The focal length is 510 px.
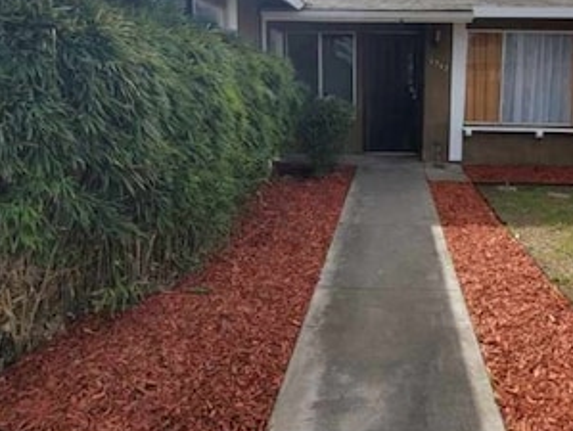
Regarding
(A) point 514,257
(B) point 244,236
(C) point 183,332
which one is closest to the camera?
(C) point 183,332

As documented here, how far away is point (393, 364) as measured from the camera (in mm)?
3004

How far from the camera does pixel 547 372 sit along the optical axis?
2777 millimetres

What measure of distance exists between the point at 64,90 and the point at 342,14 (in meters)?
6.09

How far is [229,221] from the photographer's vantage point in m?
4.67

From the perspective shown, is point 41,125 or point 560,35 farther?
point 560,35

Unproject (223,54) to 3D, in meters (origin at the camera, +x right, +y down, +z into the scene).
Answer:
(-0.49, -1.32, 4.16)

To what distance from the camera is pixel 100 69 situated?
2.79 metres

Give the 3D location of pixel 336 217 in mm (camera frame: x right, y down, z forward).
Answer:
(599, -8, 5867)

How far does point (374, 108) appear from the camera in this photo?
932 cm

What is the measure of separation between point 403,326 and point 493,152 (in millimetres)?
6049

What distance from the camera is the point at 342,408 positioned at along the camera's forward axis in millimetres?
2661

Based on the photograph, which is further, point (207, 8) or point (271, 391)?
point (207, 8)

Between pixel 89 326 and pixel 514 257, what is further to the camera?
pixel 514 257

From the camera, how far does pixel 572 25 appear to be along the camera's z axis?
7476 millimetres

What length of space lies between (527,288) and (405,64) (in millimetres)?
6155

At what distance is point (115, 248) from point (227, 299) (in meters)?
0.86

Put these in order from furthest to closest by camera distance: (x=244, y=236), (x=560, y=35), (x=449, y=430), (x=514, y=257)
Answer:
1. (x=560, y=35)
2. (x=244, y=236)
3. (x=514, y=257)
4. (x=449, y=430)

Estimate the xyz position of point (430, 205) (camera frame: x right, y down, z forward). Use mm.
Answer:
(1805, -135, 6203)

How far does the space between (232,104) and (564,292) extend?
2.95m

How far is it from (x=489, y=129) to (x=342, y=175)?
2.75m

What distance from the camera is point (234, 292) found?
13.4 ft

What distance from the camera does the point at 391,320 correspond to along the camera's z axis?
3.51m
